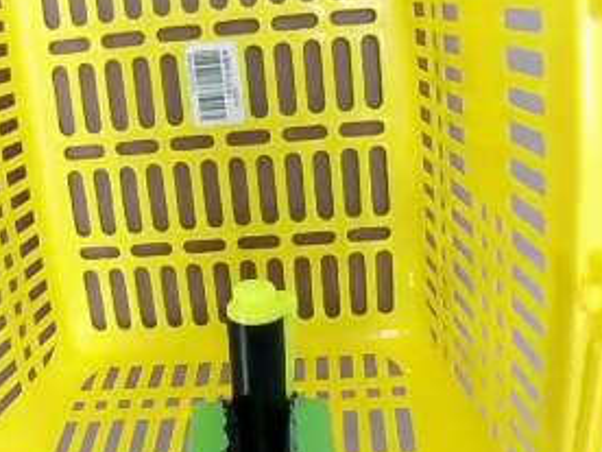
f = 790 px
Q1. What is the distance between the camera and the point at (179, 132)?
A1. Approx. 377 millimeters.

Q2. Is the pen at (260, 391) less than 200 millimeters out from the lens?
A2. Yep.

Q3. In this picture, how far from the camera is the point at (59, 38)?
A3. Approx. 364 millimeters.

Q4. Please report the distance between the lens and the point at (3, 394).
A4. Approx. 339 millimeters.

Q5. At what distance from the camera does the point at (14, 258) appear?
A5. Approx. 355 millimeters.

Q6. How far is the pen at (260, 391) away from the point at (77, 431)?
A6. Approx. 247 millimeters.

